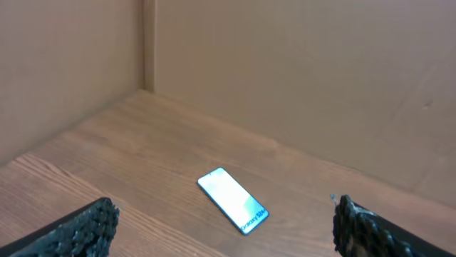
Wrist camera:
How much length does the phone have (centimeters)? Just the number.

15.8

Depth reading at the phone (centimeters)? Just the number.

47.3

